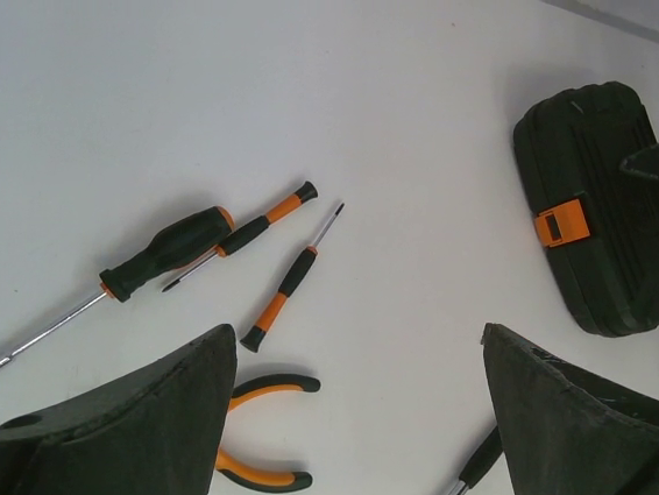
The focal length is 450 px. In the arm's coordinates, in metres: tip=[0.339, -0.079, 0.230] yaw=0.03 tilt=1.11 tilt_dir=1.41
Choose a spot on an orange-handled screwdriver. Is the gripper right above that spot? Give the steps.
Orange-handled screwdriver: pixel (252, 340)
Going straight down, the gripper lands at: (259, 356)
Offset right in the picture ≈ -0.008 m
Offset up in the picture ≈ 0.011 m
Picture right, in the arm's axes = (cos(yaw), sin(yaw)) = (cos(0.03), sin(0.03)) = (1.000, 0.030)
Picture up, in the arm's axes = (-sin(yaw), cos(yaw)) = (-0.030, 1.000)
Move = offset right × picture right + offset up × picture up = -0.008 × (1.000, 0.030) + 0.011 × (-0.030, 1.000) = (-0.008, 0.011) m
New position = tip + move = (0.339, -0.079) + (-0.008, 0.011) = (0.331, -0.068) m
Distance to move = √((-0.008)² + 0.011²) = 0.014 m
Lined up (within 0.02 m)? 0.014 < 0.02, so yes
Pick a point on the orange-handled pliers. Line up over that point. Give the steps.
Orange-handled pliers: pixel (267, 482)
Going straight down, the gripper lands at: (259, 356)
Offset right in the picture ≈ 0.006 m
Offset up in the picture ≈ -0.089 m
Picture right, in the arm's axes = (cos(yaw), sin(yaw)) = (cos(0.03), sin(0.03)) = (1.000, 0.030)
Picture up, in the arm's axes = (-sin(yaw), cos(yaw)) = (-0.030, 1.000)
Move = offset right × picture right + offset up × picture up = 0.006 × (1.000, 0.030) + (-0.089) × (-0.030, 1.000) = (0.009, -0.089) m
New position = tip + move = (0.339, -0.079) + (0.009, -0.089) = (0.348, -0.168) m
Distance to move = √(0.009² + (-0.089)²) = 0.089 m
Lined up to begin with (within 0.02 m)? 0.089 ≥ 0.02, so no
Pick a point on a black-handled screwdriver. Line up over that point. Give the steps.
Black-handled screwdriver: pixel (192, 235)
Going straight down, the gripper lands at: (259, 356)
Offset right in the picture ≈ -0.055 m
Offset up in the picture ≈ 0.083 m
Picture right, in the arm's axes = (cos(yaw), sin(yaw)) = (cos(0.03), sin(0.03)) = (1.000, 0.030)
Picture up, in the arm's axes = (-sin(yaw), cos(yaw)) = (-0.030, 1.000)
Move = offset right × picture right + offset up × picture up = -0.055 × (1.000, 0.030) + 0.083 × (-0.030, 1.000) = (-0.057, 0.081) m
New position = tip + move = (0.339, -0.079) + (-0.057, 0.081) = (0.282, 0.002) m
Distance to move = √((-0.057)² + 0.081²) = 0.099 m
Lined up to begin with (within 0.02 m)? 0.099 ≥ 0.02, so no
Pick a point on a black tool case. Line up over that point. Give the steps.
Black tool case: pixel (622, 255)
Going straight down, the gripper lands at: (259, 356)
Offset right in the picture ≈ 0.323 m
Offset up in the picture ≈ 0.093 m
Picture right, in the arm's axes = (cos(yaw), sin(yaw)) = (cos(0.03), sin(0.03)) = (1.000, 0.030)
Picture up, in the arm's axes = (-sin(yaw), cos(yaw)) = (-0.030, 1.000)
Move = offset right × picture right + offset up × picture up = 0.323 × (1.000, 0.030) + 0.093 × (-0.030, 1.000) = (0.320, 0.103) m
New position = tip + move = (0.339, -0.079) + (0.320, 0.103) = (0.659, 0.024) m
Distance to move = √(0.320² + 0.103²) = 0.336 m
Lined up to begin with (within 0.02 m)? 0.336 ≥ 0.02, so no
